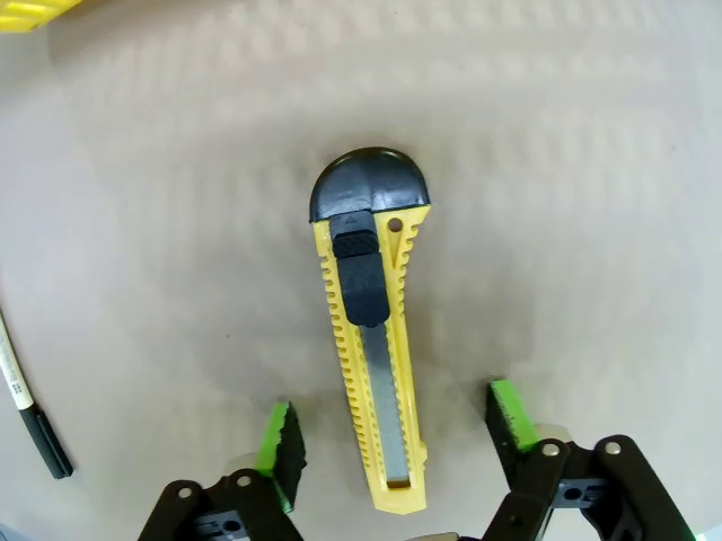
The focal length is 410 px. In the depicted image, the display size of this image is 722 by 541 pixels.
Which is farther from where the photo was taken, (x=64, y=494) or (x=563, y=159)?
(x=64, y=494)

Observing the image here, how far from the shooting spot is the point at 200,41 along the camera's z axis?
0.391ft

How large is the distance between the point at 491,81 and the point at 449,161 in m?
0.03

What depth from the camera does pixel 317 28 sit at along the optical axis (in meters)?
0.12

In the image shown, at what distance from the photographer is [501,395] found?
12.4 cm

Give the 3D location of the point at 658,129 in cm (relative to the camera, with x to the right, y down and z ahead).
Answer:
(10.9, -5.3, 11.3)

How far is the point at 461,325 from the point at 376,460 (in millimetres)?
63

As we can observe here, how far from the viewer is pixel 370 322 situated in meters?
0.13

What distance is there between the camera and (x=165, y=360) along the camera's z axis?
155 millimetres

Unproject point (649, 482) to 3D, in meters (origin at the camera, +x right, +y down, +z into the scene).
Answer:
(0.068, 0.049, 0.069)

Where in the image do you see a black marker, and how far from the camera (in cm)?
(28,416), 16.9 cm

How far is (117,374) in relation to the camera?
0.525ft

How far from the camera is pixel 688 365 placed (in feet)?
0.45

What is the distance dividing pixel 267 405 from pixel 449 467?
8.1 cm

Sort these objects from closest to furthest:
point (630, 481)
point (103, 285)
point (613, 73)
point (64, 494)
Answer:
1. point (630, 481)
2. point (613, 73)
3. point (103, 285)
4. point (64, 494)

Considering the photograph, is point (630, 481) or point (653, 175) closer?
point (630, 481)

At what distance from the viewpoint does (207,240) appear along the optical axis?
0.456ft

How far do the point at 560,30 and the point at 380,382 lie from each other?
5.38 inches

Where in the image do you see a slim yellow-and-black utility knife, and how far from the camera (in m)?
(373, 338), 0.132 m
